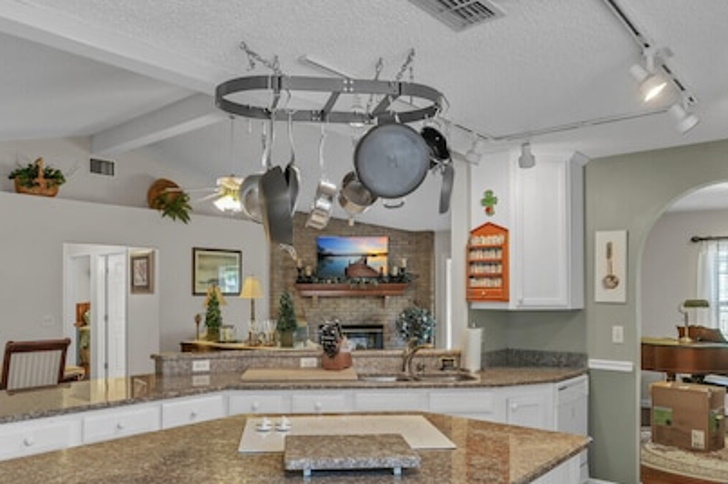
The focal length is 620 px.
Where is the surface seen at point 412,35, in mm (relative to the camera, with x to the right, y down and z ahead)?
(178, -778, 2424)

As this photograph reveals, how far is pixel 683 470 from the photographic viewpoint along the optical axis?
4.81 meters

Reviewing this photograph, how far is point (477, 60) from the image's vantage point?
2.72 meters

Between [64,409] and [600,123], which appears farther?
[600,123]

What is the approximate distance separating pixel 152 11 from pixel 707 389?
17.6 ft

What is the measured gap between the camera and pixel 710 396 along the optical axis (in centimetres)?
541

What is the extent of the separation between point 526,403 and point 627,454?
3.52ft

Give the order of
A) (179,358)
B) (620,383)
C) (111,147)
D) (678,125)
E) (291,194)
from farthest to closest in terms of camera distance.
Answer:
(111,147), (620,383), (179,358), (678,125), (291,194)

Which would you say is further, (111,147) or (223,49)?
(111,147)

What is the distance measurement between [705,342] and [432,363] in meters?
3.31

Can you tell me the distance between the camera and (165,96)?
5.18 meters

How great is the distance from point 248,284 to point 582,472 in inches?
178

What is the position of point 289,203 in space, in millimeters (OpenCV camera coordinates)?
(-258, -131, 2135)

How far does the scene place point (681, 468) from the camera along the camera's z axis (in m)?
4.86

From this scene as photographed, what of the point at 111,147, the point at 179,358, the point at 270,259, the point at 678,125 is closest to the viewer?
the point at 678,125

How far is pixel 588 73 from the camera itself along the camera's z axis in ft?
9.54

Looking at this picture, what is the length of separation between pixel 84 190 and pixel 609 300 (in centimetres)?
542

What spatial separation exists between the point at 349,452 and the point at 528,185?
312 cm

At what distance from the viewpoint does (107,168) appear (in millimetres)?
6959

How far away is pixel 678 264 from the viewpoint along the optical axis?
24.6 ft

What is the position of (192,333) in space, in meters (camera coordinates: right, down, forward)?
(-2.15, 1.14, 7.60)

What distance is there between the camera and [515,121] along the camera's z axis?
372 cm
